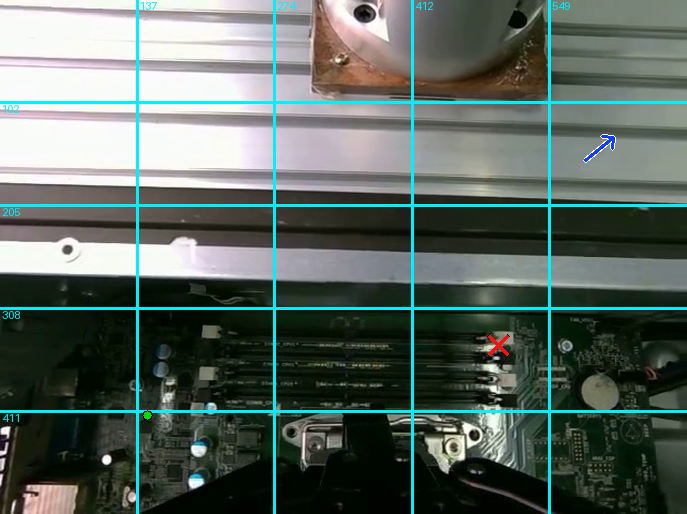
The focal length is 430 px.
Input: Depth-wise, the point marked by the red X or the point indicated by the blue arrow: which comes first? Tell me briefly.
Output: I'd say the point marked by the red X.
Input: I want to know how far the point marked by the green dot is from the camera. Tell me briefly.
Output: 0.218 m or so.
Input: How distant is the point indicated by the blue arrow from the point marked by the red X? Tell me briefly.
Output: 0.174 m
